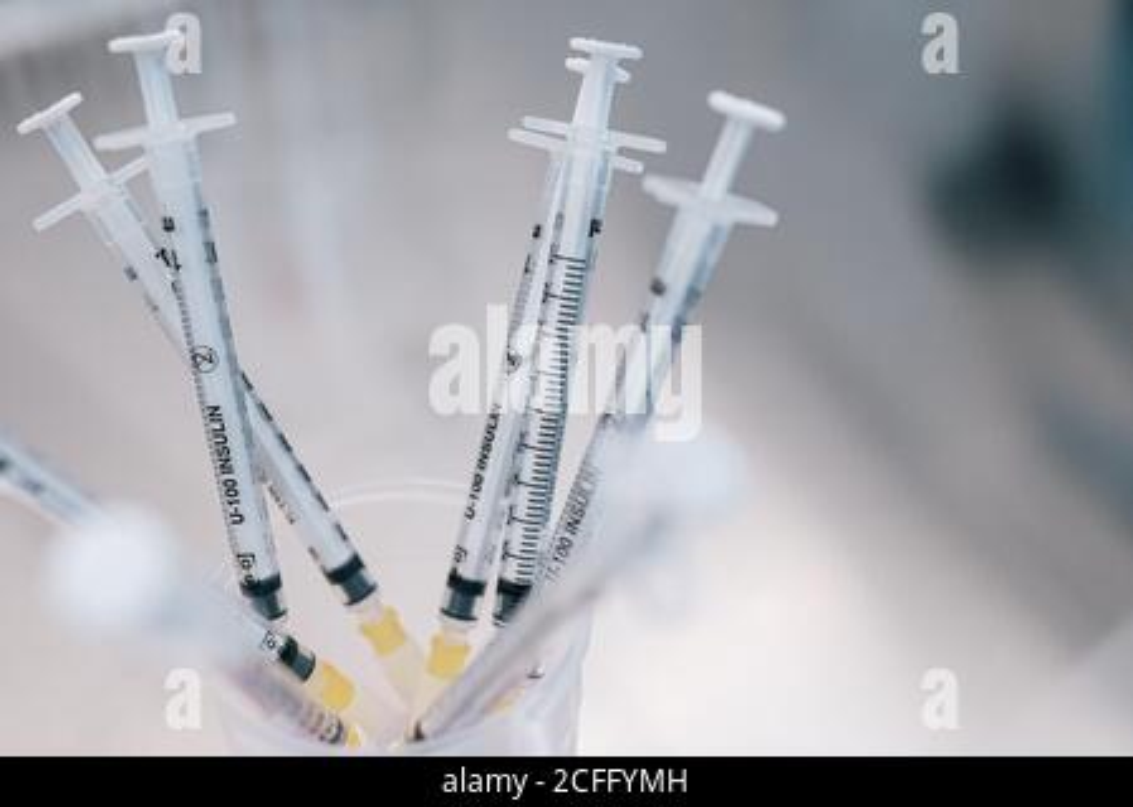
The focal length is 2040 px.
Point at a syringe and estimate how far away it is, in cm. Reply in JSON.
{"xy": [263, 427], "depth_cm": 34.3}
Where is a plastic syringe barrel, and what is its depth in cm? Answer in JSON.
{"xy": [563, 311], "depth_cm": 33.2}
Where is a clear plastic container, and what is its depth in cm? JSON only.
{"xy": [415, 591], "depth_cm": 39.3}
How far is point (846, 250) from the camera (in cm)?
45.9
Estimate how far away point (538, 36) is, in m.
0.471
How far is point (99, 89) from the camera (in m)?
0.444
